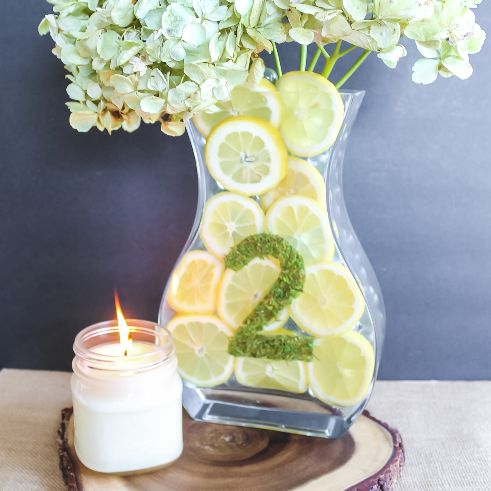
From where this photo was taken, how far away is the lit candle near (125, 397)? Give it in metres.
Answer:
0.492 m
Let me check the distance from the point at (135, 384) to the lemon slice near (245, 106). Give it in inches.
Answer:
8.0 in
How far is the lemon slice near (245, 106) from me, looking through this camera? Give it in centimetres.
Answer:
51.2 cm
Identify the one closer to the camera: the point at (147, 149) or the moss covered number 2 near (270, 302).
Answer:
the moss covered number 2 near (270, 302)
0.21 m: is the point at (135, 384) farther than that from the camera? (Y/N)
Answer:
Y
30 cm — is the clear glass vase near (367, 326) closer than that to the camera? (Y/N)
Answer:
N
